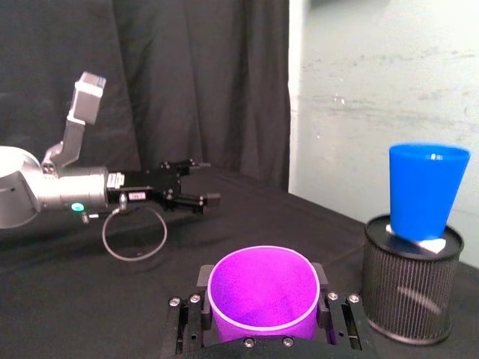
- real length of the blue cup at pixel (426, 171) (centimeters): 9.4
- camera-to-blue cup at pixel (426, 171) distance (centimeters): 24.2
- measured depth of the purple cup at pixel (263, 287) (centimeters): 16.4
